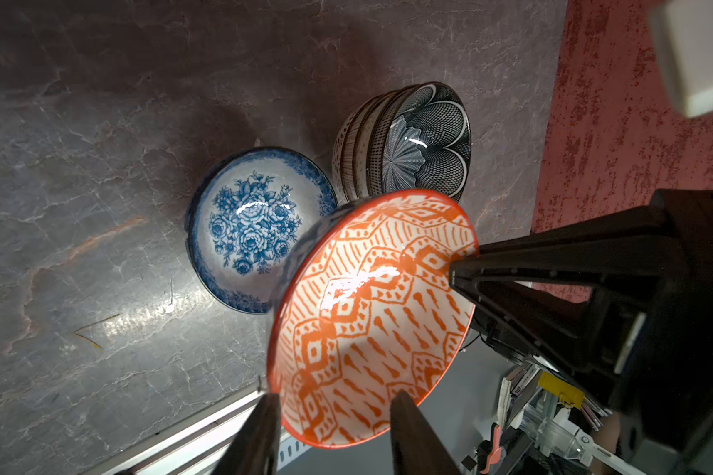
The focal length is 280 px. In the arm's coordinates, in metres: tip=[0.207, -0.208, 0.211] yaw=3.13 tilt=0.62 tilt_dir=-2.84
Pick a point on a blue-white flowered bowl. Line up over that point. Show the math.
Blue-white flowered bowl: pixel (249, 225)
Where the gripper would land: (285, 344)
Offset right in the picture: about 0.031 m, ignoring height (the point only appears left of the landing spot because of the viewpoint)
Offset up in the picture: about 0.024 m
Picture right, in the arm's axes = (cos(yaw), sin(yaw)) = (cos(3.13), sin(3.13)) = (-1.000, 0.012)
Picture up, in the arm's axes = (-sin(yaw), cos(yaw)) = (-0.012, -1.000)
Move = offset right * picture right + offset up * picture up = 0.031 * (-1.000, 0.012) + 0.024 * (-0.012, -1.000) = (-0.031, -0.024) m
New position = tip + move = (0.207, -0.208) + (-0.031, -0.024) = (0.176, -0.232) m
Distance to move = sqrt((-0.031)^2 + (-0.024)^2) = 0.039 m
Lined up already (within 0.02 m)? 0.039 >= 0.02, so no
